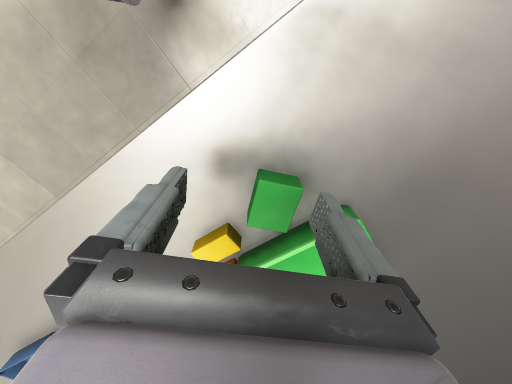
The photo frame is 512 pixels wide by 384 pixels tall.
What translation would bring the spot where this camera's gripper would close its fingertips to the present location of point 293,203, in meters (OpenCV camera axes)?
(0.036, 0.007, 0.029)

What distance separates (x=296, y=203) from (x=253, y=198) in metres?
0.038

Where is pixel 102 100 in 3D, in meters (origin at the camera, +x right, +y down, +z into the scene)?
(-0.626, -0.373, 0.849)

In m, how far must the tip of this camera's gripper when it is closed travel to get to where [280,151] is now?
0.057

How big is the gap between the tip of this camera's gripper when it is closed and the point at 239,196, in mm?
57

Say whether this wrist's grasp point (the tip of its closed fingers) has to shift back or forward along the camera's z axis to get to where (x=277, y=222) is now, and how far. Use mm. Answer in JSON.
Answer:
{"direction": "forward", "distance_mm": 39}

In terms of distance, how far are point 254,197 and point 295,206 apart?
0.037m

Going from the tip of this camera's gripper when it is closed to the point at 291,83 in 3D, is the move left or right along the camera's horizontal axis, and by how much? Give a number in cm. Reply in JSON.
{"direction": "right", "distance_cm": 3.0}

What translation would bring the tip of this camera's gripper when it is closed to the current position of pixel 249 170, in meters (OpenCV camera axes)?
(-0.004, -0.024, 0.042)

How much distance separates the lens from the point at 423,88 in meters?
0.163

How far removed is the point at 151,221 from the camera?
0.090m

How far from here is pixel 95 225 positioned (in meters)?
0.224

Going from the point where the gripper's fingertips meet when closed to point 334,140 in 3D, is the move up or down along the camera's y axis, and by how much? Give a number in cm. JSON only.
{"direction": "up", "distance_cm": 4.9}

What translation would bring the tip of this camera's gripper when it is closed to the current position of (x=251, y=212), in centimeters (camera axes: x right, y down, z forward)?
(-0.2, 1.5, 3.4)

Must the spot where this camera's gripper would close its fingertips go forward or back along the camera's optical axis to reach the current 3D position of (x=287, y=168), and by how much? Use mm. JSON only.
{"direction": "forward", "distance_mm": 41}

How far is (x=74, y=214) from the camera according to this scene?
0.712 feet

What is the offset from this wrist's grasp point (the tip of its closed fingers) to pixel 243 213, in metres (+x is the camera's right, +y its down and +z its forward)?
(-0.011, 0.019, 0.065)

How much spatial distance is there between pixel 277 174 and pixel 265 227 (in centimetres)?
5.1

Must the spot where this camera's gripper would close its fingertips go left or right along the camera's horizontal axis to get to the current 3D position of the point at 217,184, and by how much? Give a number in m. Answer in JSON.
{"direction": "left", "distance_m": 0.035}

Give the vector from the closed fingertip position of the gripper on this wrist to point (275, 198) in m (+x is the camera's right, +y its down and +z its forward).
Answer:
(0.019, 0.002, 0.027)
